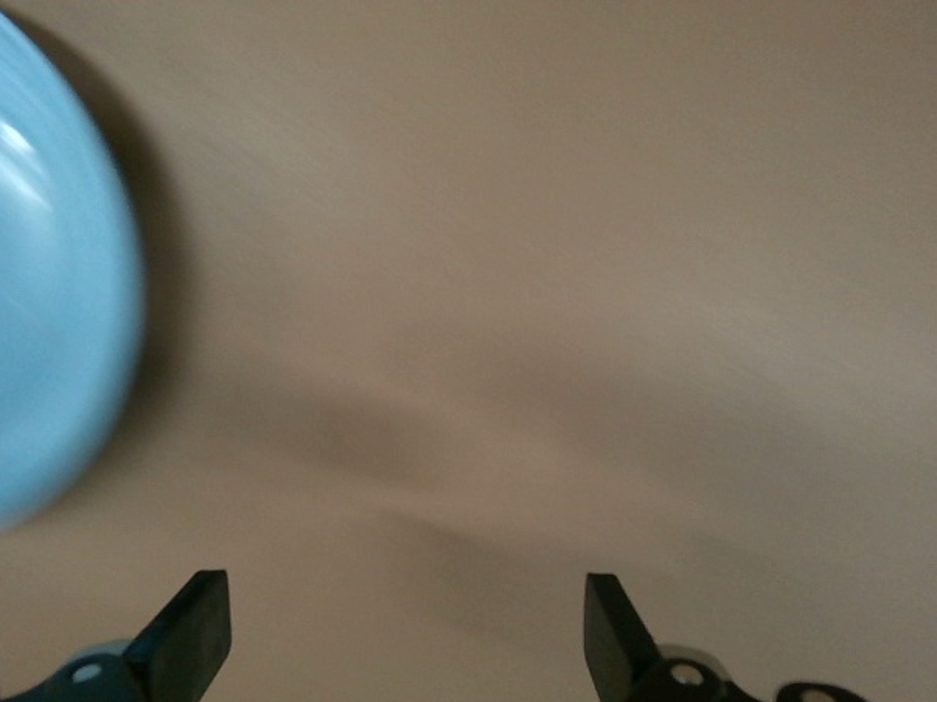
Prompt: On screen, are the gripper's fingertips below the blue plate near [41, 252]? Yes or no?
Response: yes

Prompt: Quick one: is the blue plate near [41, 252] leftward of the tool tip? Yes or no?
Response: yes

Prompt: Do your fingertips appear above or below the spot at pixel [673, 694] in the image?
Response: above

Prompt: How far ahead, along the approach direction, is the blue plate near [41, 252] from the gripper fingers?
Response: 58mm

